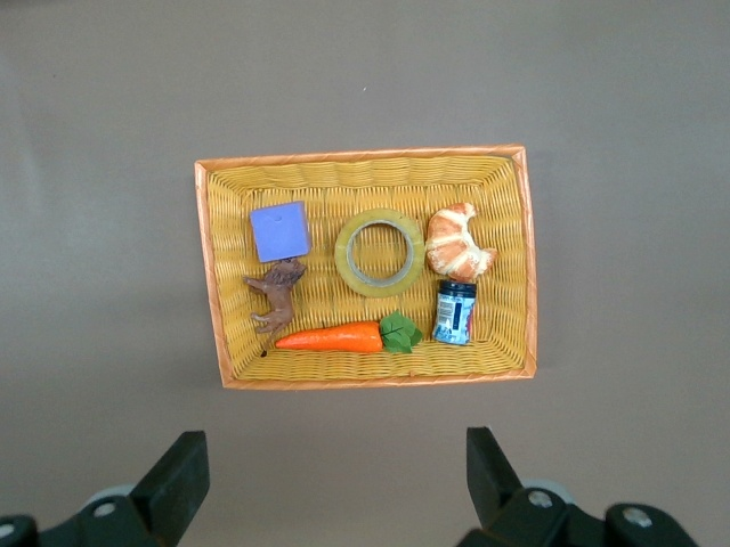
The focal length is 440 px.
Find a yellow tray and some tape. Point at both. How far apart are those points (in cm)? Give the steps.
Yellow tray: at (414, 181), depth ≈ 57.0 cm
Tape: at (373, 287), depth ≈ 56.7 cm
Offset across the image ≈ 14.7 cm
Depth offset = 57.0 − 56.7 = 0.3 cm
Distance = √(offset across the image² + depth offset²) = √(14.7² + 0.3²) = 14.7 cm
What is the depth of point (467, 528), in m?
0.63
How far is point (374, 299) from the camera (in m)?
0.60
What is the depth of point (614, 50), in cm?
56.5
